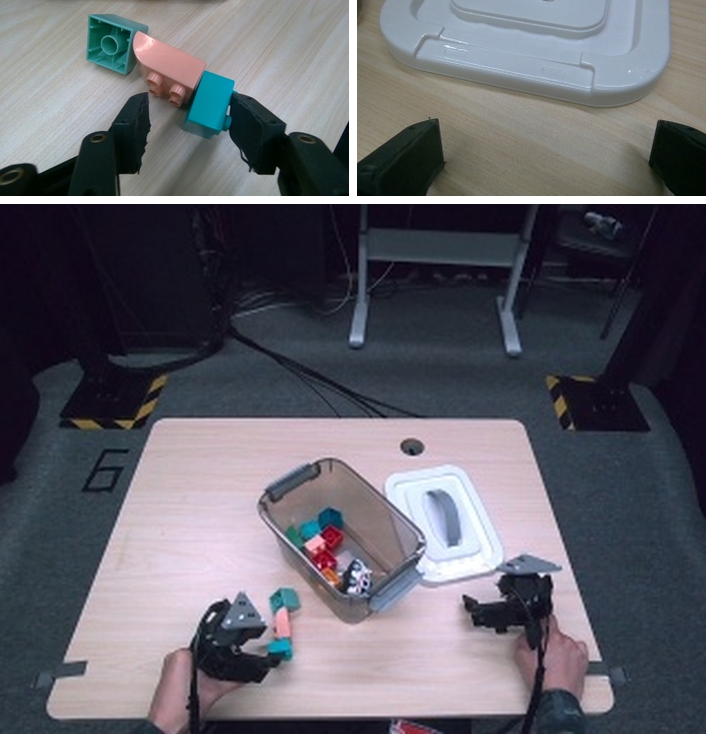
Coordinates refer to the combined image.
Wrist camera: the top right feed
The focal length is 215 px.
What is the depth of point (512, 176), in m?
0.095
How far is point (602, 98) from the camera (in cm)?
10.4
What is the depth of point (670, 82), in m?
0.117
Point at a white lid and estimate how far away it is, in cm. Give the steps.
Position in the image: (530, 68)
Opposite edges: (391, 50), (670, 50)
Size in the image = 670 - 391 = 279 px
Actual size ≈ 15.0 cm
Depth = focal length * actual size / size in the image = 215 * 15.0 / 279 = 11.6 cm
